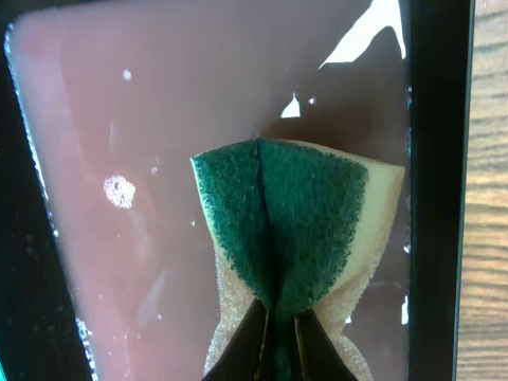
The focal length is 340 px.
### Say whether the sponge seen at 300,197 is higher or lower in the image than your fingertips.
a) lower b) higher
b

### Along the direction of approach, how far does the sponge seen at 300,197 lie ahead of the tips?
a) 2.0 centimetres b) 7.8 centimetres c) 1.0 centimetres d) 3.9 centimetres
a

